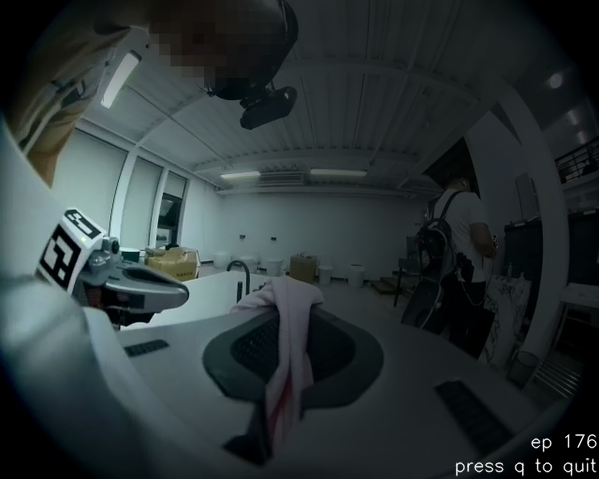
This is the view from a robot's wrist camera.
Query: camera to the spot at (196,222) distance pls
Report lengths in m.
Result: About 3.67 m.
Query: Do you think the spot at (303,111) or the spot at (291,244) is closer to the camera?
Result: Should be the spot at (303,111).
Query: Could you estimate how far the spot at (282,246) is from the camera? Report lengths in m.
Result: 4.12 m, roughly.
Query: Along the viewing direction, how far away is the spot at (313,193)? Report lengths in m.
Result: The spot at (313,193) sits about 4.05 m away.
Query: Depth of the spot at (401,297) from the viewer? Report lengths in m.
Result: Approximately 2.42 m.
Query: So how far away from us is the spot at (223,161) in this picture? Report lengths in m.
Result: Close to 2.71 m.
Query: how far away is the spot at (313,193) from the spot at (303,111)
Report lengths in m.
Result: ~2.48 m
